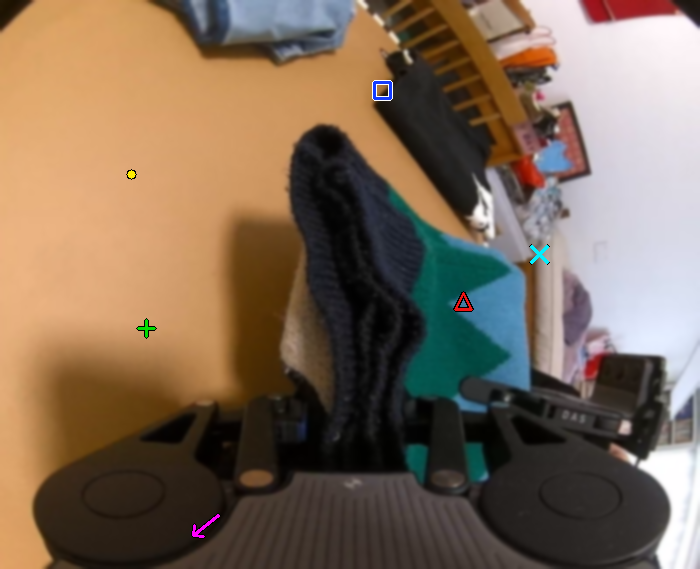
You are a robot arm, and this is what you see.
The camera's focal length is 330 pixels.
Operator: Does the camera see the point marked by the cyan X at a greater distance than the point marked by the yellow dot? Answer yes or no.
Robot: yes
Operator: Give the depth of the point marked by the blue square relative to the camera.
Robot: 344 millimeters
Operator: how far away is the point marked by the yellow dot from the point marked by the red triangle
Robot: 224 millimeters
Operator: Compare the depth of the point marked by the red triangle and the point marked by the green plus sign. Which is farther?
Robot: the point marked by the red triangle
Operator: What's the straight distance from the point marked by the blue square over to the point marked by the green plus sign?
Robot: 373 millimeters
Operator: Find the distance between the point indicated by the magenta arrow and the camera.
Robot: 44 millimeters
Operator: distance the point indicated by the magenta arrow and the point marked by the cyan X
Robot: 1505 millimeters
